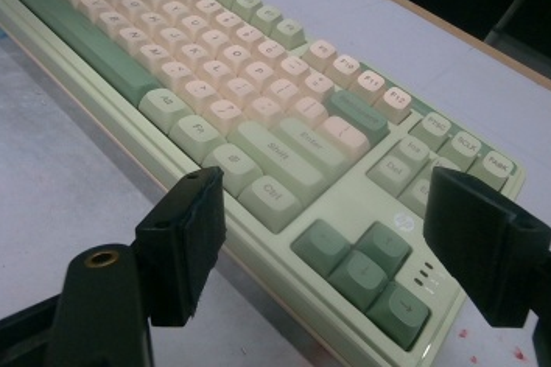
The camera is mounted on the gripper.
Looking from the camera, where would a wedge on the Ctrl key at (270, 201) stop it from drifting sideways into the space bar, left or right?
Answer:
Left.
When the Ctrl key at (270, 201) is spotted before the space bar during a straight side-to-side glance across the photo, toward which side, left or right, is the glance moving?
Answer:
Left.
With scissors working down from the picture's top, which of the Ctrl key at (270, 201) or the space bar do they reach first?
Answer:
The space bar.
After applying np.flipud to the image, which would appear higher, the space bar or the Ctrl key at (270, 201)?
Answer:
The Ctrl key.
